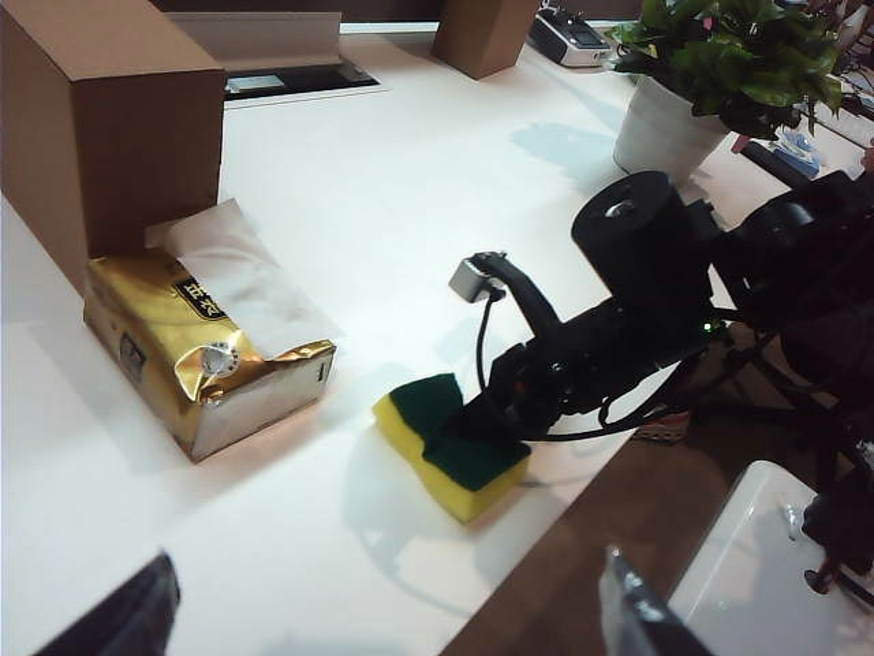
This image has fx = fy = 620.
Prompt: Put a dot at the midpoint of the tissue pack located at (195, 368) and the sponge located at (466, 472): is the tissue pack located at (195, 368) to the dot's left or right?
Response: Left

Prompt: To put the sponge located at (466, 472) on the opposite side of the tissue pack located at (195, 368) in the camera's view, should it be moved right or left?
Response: Left

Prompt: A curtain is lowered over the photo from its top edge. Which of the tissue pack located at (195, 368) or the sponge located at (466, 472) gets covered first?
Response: The tissue pack

